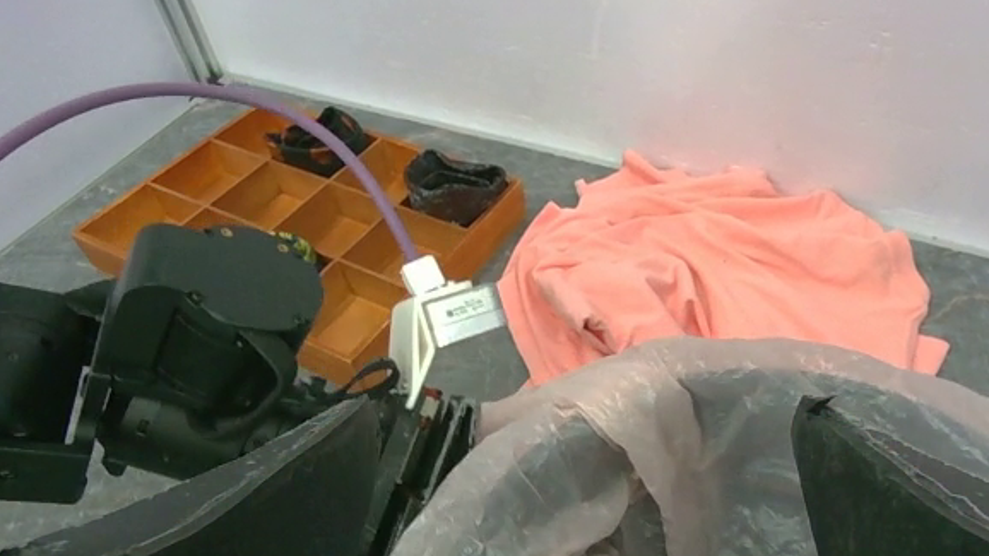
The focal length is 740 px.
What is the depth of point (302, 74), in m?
0.948
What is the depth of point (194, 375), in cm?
28.4
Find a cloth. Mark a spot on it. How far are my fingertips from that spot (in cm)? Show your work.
Where the fingertips would meet: at (583, 414), depth ~ 15.0 cm
Cloth: at (683, 255), depth ~ 69.6 cm
Forward = object depth - fingertip depth = 69.6 - 15.0 = 54.6 cm
Right of the fingertips ~ 8.8 cm
Down from the fingertips ~ -8.8 cm
Straight-line distance = sqrt(forward**2 + right**2 + down**2) = sqrt(54.6**2 + 8.8**2 + (-8.8)**2) = 56.0 cm
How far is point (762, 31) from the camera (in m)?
0.682
